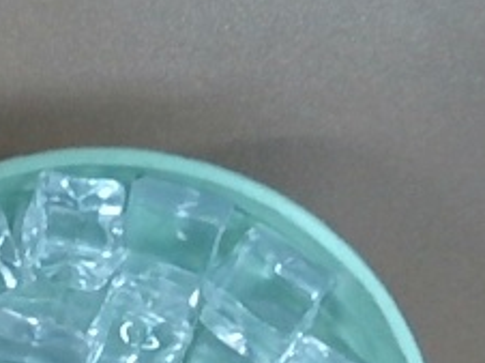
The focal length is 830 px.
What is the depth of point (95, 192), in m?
0.167
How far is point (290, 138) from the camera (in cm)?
20.4
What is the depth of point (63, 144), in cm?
20.3
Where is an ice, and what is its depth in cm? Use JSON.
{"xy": [71, 224], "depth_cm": 17.0}
